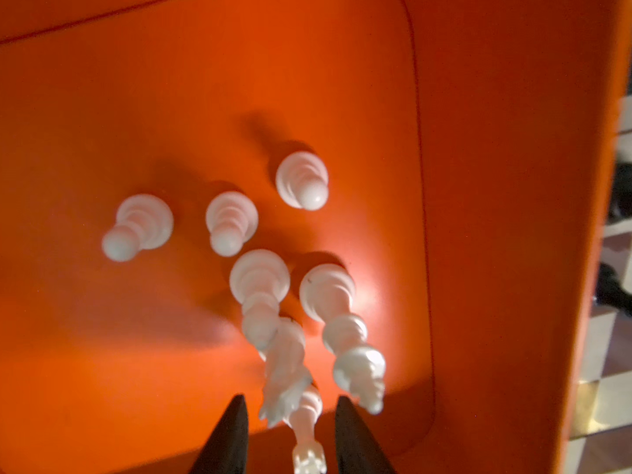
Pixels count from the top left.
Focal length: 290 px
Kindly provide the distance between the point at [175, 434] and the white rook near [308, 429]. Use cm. 5.7 centimetres.
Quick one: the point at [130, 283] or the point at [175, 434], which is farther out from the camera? The point at [175, 434].
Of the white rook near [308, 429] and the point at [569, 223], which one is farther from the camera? The white rook near [308, 429].
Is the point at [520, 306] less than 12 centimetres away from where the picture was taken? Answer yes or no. Yes.
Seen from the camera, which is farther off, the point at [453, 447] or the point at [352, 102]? The point at [453, 447].
